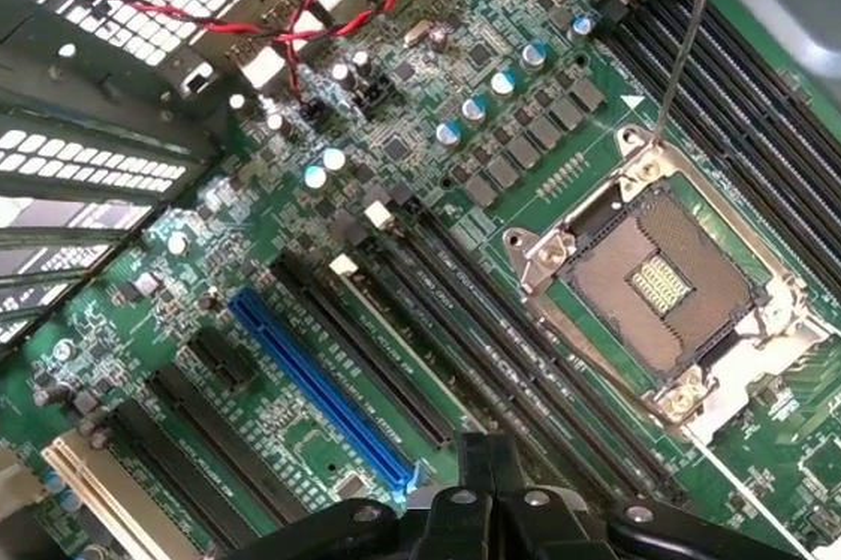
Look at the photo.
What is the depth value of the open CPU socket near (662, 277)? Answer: It's about 21.5 cm away.
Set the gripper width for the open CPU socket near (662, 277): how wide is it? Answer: It's about 8.7 cm across.
